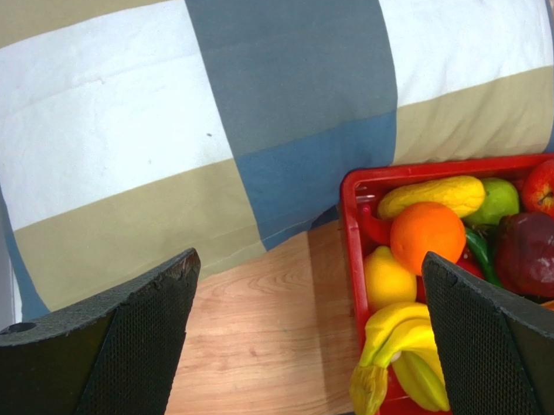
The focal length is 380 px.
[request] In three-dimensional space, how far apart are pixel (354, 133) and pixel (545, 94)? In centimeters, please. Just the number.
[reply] 22.3
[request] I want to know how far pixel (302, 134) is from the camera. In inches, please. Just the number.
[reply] 13.2
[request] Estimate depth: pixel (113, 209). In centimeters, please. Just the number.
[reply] 32.5
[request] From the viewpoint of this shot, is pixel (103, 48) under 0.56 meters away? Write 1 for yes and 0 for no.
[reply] 1
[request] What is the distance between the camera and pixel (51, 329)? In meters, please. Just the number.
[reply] 0.077
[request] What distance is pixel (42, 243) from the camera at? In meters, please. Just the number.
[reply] 0.330
